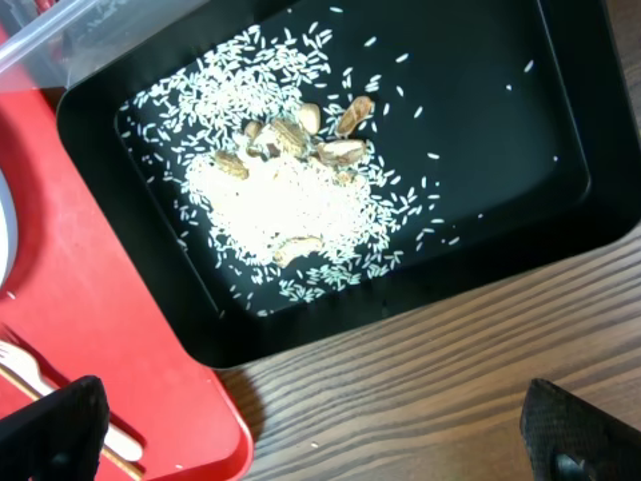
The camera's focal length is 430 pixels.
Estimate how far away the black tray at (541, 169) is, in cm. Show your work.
Real size ~ 27.6 cm
Edge pixels: (109, 219), (617, 59)
Size in pixels = sqrt((617 - 109)**2 + (219 - 59)**2) = 533 px
Distance from the camera = focal length * real size / size in pixels = 430 * 27.6 / 533 = 22.3 cm
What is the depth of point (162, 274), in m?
0.278
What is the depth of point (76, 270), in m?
0.315
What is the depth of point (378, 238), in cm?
27.1
